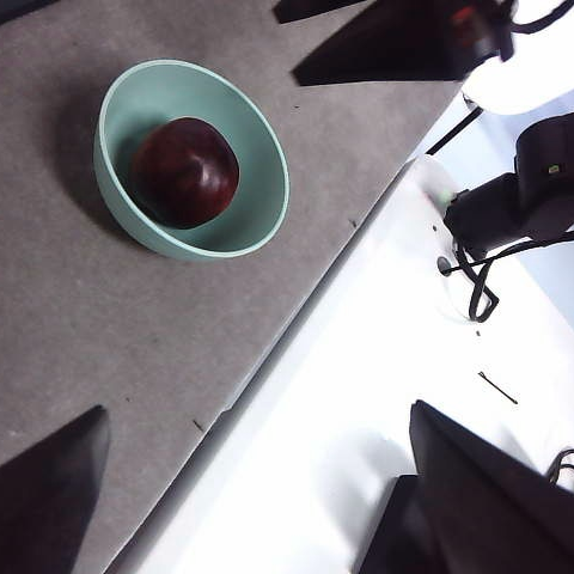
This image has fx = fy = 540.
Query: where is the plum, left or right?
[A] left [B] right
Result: [A]
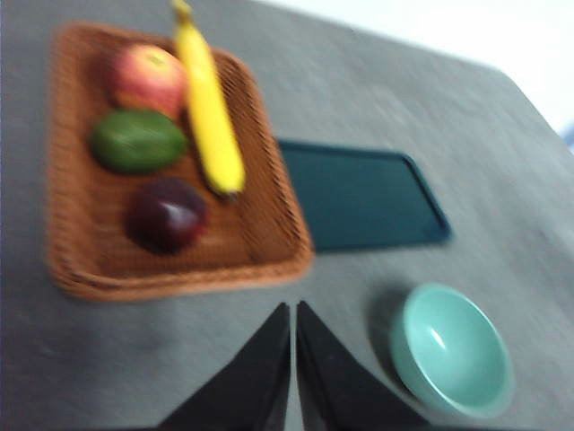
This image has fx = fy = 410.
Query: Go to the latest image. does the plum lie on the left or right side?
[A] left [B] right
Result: [A]
